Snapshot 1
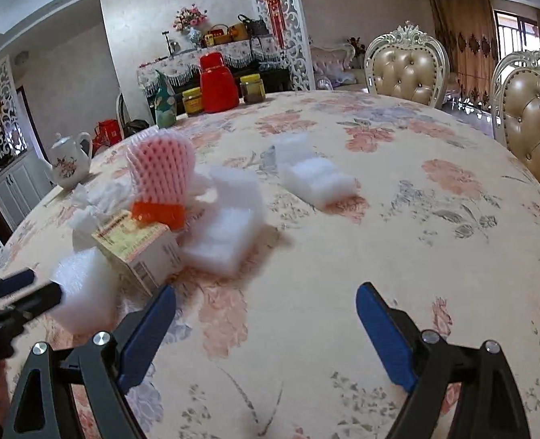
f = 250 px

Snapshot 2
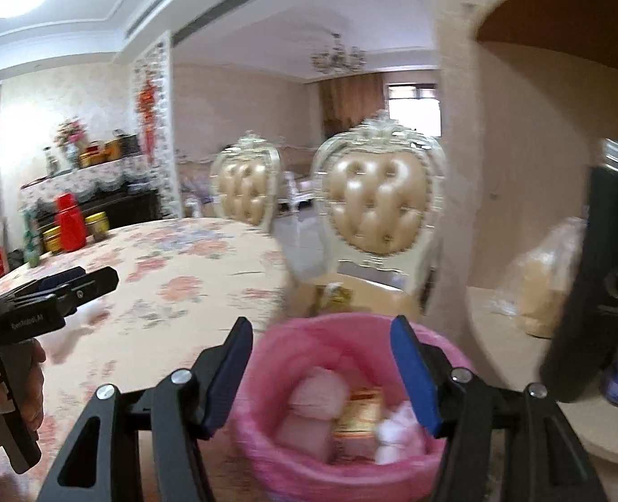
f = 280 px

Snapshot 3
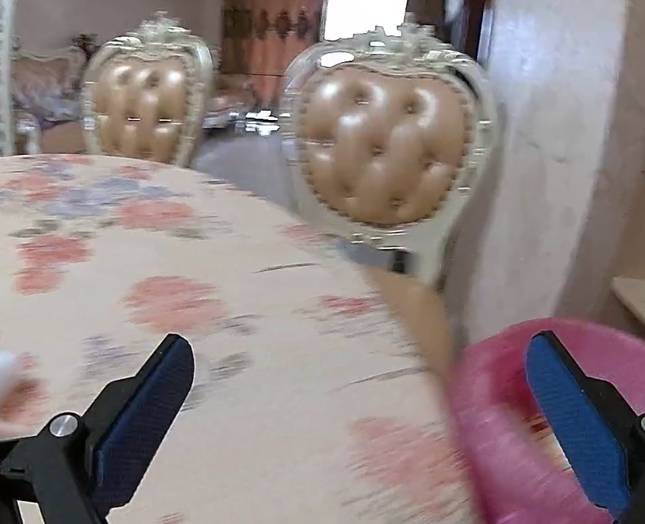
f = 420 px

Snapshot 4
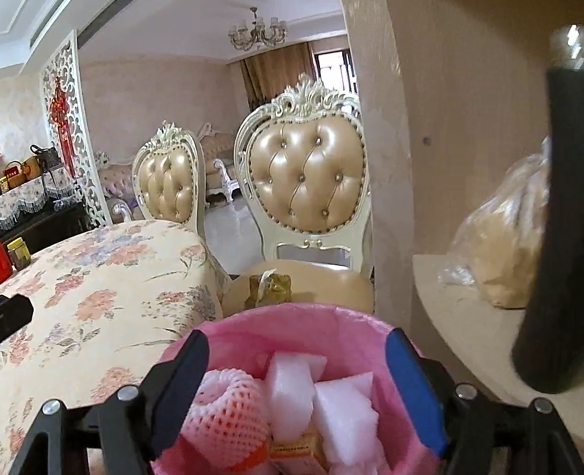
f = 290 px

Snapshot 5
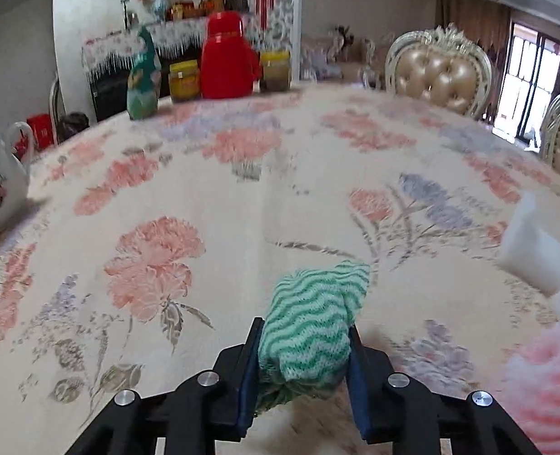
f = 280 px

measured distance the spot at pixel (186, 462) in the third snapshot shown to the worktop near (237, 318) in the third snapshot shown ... 157 millimeters.
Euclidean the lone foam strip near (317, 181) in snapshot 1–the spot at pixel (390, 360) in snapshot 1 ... 216 millimeters.
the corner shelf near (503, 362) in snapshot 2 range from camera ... 213 millimeters.
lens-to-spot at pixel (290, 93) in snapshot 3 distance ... 978 millimeters.
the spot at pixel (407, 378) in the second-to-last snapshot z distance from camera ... 87 millimeters.
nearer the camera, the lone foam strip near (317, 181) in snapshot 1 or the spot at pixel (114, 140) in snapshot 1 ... The lone foam strip near (317, 181) in snapshot 1.
